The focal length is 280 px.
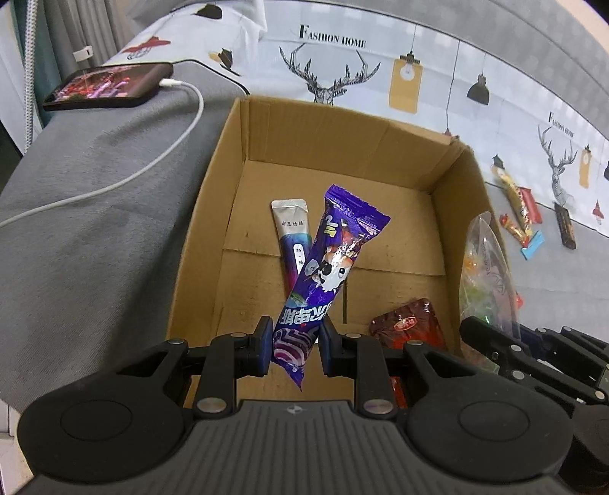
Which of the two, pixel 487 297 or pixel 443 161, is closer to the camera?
pixel 487 297

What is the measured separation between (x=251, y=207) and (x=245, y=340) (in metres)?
0.23

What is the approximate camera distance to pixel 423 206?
350mm

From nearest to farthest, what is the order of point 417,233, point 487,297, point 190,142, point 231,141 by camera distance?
point 487,297 < point 190,142 < point 231,141 < point 417,233

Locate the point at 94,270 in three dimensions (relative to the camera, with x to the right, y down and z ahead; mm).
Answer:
(-143, 11, 162)

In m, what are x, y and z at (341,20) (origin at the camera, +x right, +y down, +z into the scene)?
(0.079, -0.424, 0.377)

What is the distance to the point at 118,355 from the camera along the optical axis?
6.45 inches

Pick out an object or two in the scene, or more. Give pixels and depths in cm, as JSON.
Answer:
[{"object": "cardboard box", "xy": [419, 160], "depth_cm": 31.4}]

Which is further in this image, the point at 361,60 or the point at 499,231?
the point at 361,60

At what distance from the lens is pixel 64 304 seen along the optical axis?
0.14m

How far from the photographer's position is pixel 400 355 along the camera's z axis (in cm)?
9.1

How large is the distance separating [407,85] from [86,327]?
23.36 inches

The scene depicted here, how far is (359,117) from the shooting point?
27.5 centimetres

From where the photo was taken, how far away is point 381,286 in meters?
0.30

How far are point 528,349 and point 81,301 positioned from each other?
0.900ft

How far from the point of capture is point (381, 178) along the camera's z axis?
0.35m

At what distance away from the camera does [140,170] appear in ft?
0.60

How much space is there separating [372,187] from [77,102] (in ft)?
1.20
